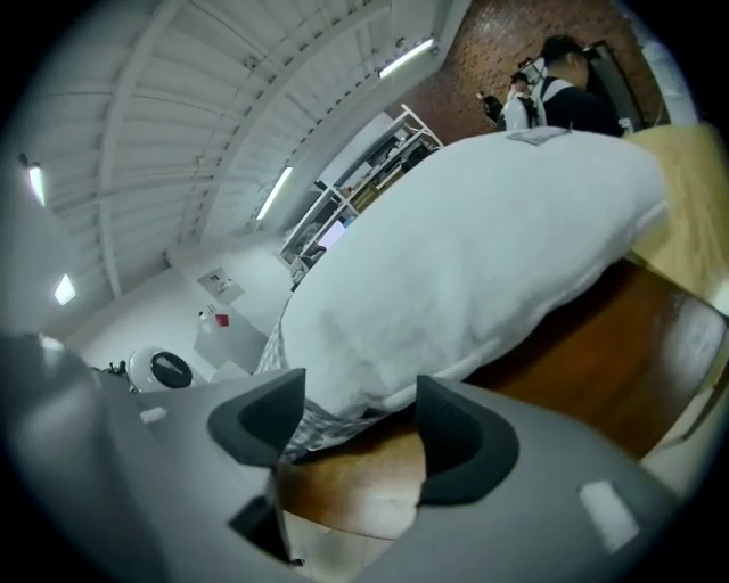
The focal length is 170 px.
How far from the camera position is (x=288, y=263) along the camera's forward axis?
3662mm

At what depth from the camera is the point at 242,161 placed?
6.059 ft

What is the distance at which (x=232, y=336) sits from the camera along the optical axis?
5.153ft

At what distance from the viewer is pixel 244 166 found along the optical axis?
197.8cm

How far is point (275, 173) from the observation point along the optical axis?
2755mm

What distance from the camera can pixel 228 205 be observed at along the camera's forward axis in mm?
2351

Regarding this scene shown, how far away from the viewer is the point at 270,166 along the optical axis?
248.1cm
